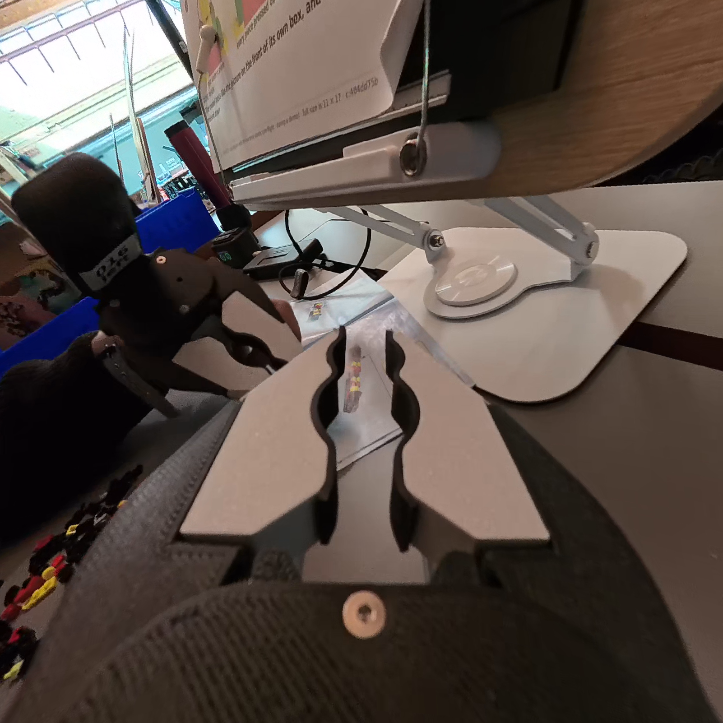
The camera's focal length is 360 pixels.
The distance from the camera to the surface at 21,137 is 483.2 centimeters.
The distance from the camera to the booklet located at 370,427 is 23.5 centimeters.
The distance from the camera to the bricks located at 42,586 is 26.1 centimeters.
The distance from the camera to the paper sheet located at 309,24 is 14.7 centimeters.
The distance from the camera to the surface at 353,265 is 44.1 centimeters.
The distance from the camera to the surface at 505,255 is 29.9 centimeters.
